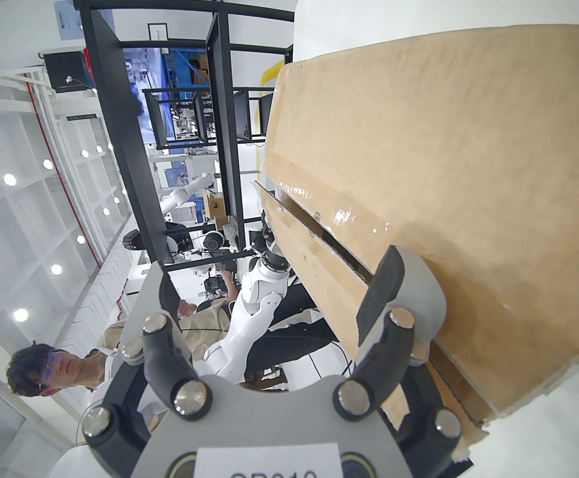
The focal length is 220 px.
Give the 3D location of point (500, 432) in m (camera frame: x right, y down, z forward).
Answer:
(0.236, 0.214, 0.215)

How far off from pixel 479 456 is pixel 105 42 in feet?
3.705

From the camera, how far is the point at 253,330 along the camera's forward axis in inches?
21.83

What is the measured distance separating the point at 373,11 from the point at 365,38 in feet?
0.110

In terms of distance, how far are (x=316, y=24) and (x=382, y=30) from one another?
0.672ft

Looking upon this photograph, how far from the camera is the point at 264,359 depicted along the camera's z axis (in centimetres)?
76.7

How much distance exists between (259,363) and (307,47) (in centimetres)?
91.9

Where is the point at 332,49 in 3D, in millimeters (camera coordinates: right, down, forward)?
(83, -349, 383)

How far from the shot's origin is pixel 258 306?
505 mm

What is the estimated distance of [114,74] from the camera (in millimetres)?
588

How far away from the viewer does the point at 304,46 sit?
1.529 feet

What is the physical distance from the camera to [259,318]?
1.700ft

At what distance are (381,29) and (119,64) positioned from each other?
80.1cm

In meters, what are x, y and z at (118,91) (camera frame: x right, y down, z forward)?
(-0.509, -0.441, 0.610)

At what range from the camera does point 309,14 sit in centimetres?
42.4

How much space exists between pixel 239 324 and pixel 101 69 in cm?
74.1

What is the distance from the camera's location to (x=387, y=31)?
0.895ft

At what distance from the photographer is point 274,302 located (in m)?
0.503
